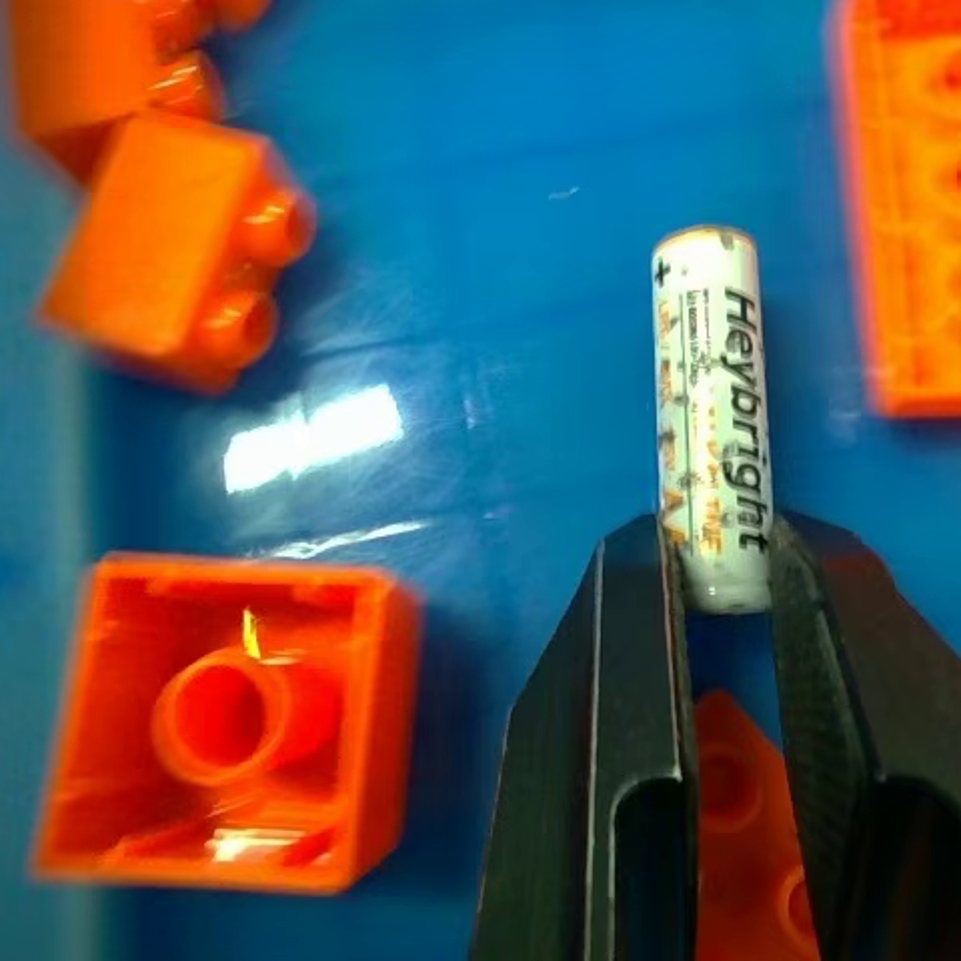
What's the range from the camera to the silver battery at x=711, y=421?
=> 0.099 meters
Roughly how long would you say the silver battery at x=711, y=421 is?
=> 0.050 meters
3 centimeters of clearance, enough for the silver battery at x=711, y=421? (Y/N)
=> Y
